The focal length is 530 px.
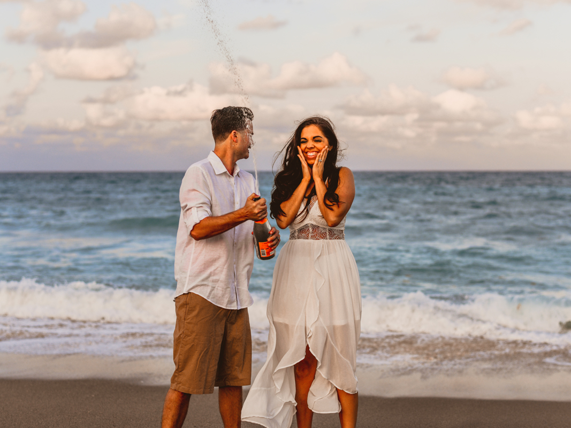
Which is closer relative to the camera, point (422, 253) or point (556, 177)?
point (422, 253)

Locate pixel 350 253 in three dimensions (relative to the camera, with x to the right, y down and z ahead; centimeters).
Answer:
(40, 24, 323)

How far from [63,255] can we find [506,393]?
11181 mm

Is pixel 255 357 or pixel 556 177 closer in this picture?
pixel 255 357

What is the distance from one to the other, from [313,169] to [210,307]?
98 cm

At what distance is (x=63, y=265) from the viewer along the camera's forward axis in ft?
38.6

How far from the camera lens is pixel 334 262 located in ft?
10.2

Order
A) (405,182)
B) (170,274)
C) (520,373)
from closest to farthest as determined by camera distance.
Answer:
1. (520,373)
2. (170,274)
3. (405,182)

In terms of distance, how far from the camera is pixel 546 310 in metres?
7.83

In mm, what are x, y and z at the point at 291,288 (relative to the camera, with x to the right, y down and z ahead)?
(38, 439, 3111)

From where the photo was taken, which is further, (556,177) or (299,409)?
(556,177)

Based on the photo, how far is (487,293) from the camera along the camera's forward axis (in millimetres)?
9139

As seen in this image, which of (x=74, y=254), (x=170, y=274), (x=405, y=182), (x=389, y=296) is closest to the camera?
(x=389, y=296)

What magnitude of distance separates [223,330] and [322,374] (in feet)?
2.11

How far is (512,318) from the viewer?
752cm

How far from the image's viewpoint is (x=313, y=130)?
316cm

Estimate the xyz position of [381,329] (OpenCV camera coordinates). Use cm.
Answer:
(124, 149, 680)

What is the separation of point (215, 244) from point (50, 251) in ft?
39.4

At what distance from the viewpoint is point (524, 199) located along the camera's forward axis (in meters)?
28.1

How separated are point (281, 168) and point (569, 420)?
2831mm

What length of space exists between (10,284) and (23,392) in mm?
5544

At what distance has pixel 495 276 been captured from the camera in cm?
1082

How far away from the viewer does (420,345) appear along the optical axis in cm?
597
